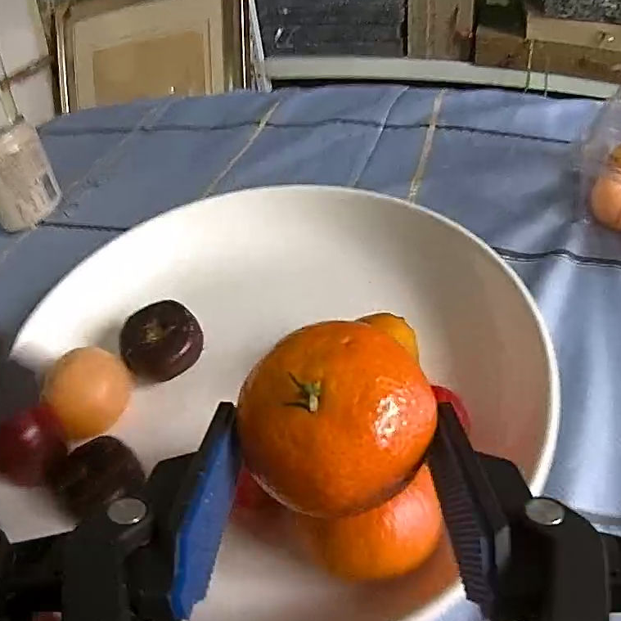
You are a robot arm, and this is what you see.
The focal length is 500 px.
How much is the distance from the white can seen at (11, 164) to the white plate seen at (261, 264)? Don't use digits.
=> Ten inches.
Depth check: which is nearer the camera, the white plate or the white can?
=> The white plate.
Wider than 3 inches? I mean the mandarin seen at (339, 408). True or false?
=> False.
